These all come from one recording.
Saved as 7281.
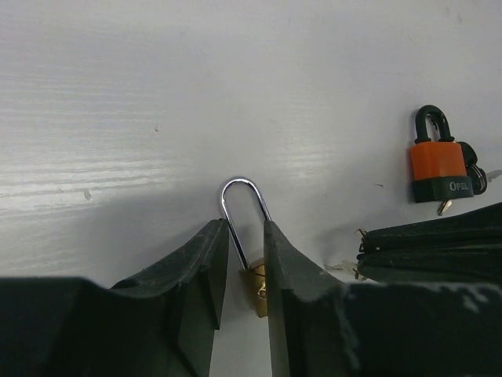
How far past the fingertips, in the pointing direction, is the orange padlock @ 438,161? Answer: about 7.0 centimeters
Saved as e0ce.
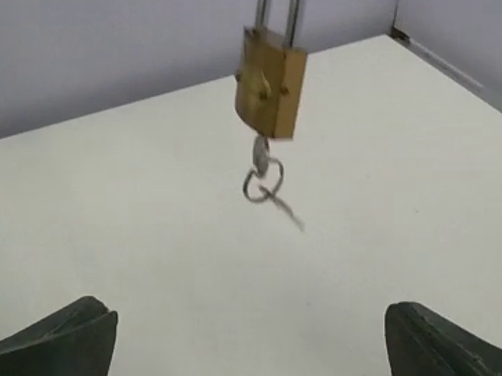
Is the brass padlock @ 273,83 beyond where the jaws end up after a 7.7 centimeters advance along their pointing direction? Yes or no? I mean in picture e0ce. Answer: no
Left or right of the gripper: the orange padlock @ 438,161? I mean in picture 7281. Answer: right
